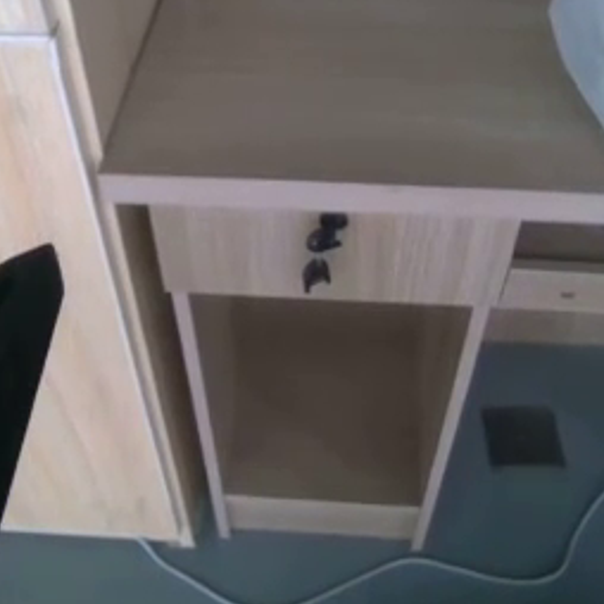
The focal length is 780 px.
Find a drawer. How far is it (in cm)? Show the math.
Position in the image: (410, 260)
Edges: (158, 248), (507, 264)
Apparent size = √((507 - 158)² + (264 - 248)²) = 349 px
Real size ≈ 28.6 cm
Depth = focal length · real size / apparent size = 780 · 28.6 / 349 = 63.9 cm
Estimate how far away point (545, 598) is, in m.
1.047
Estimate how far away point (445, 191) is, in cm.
56.6
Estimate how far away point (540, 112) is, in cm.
62.0
